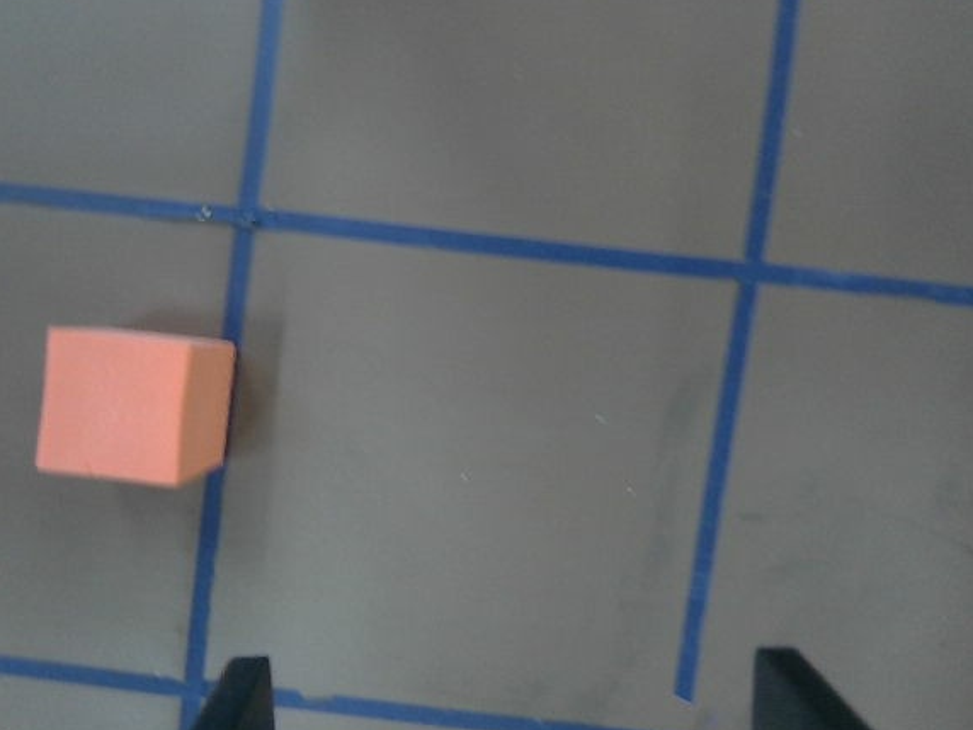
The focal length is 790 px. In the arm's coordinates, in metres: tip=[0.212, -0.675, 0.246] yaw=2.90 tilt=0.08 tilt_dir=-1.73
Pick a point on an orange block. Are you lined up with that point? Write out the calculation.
Orange block: pixel (136, 400)
Where the gripper would land: (481, 492)
Gap right in the picture ≈ -0.143 m
Gap up in the picture ≈ 0.050 m
Picture right, in the arm's axes = (cos(yaw), sin(yaw)) = (cos(2.90), sin(2.90)) = (-0.971, 0.239)
Picture up, in the arm's axes = (-sin(yaw), cos(yaw)) = (-0.239, -0.971)
Move = gap right × picture right + gap up × picture up = -0.143 × (-0.971, 0.239) + 0.050 × (-0.239, -0.971) = (0.127, -0.083) m
Target = tip + move = (0.212, -0.675) + (0.127, -0.083) = (0.339, -0.758) m
Distance to move = √(0.127² + (-0.083)²) = 0.152 m
Lined up (within 0.02 m)? 0.152 ≥ 0.02, so no
